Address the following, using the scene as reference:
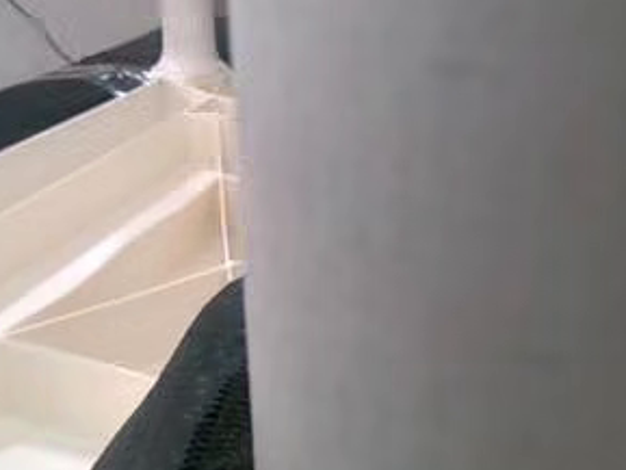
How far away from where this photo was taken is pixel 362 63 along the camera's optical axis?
0.05 m

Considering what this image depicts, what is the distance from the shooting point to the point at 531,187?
0.159ft

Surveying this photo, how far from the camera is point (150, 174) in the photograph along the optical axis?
0.48 metres

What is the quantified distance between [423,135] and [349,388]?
0.02 metres

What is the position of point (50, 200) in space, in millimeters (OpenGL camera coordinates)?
(-127, 17, -440)

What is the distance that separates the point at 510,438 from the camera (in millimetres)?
55

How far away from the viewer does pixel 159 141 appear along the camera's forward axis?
1.666 feet

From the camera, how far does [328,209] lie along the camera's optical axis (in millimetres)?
55

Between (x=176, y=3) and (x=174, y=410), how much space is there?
0.51 m

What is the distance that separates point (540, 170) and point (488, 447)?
1.9cm

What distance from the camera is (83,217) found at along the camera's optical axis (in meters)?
0.44

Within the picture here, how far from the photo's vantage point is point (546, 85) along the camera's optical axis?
0.05 m

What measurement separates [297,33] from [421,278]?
0.054 feet

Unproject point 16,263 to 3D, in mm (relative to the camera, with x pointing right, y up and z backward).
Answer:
(-130, -12, -400)

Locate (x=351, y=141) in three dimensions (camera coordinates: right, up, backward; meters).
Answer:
(0.002, 0.006, -0.053)

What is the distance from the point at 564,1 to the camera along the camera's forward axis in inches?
1.74

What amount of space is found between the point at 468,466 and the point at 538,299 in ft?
0.04

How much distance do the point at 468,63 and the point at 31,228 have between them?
1.306 ft
